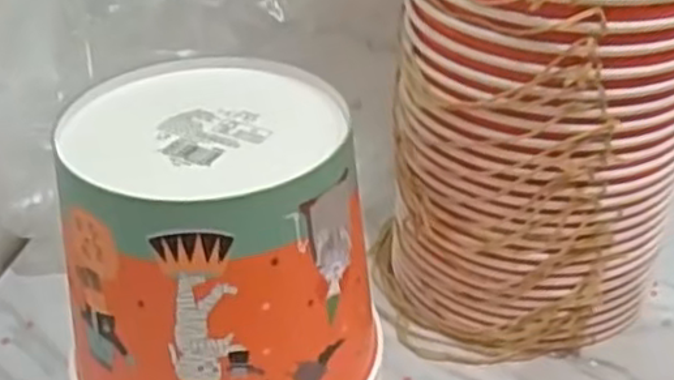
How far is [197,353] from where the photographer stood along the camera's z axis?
0.37 meters

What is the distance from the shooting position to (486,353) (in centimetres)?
49.4

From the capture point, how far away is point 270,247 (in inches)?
13.86

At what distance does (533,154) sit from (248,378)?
0.18 meters

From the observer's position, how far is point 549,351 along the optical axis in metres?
0.50

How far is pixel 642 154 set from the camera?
0.43 metres

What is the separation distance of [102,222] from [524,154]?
20.7cm

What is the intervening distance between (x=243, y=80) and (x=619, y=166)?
0.19 m

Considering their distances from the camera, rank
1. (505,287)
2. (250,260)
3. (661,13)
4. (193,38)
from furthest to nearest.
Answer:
1. (193,38)
2. (505,287)
3. (661,13)
4. (250,260)

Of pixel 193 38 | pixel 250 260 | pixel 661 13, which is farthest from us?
pixel 193 38

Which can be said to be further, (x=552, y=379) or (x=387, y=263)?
(x=387, y=263)

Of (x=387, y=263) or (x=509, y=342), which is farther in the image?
(x=387, y=263)

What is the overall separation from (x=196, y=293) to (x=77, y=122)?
3.80 inches

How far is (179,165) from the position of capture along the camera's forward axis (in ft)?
1.22

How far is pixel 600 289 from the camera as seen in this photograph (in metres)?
0.47

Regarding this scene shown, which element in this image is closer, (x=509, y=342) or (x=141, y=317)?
(x=141, y=317)

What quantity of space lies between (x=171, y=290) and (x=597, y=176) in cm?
22.1

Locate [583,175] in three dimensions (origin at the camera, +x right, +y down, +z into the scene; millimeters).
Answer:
(123, -7, 430)

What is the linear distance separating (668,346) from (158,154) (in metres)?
0.32

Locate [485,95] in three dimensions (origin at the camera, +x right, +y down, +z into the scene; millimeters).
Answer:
(73, -46, 426)

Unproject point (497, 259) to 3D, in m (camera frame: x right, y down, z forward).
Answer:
(0.087, 0.038, 0.468)

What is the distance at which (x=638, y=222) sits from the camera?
1.515 ft

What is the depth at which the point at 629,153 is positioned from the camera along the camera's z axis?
42.8cm
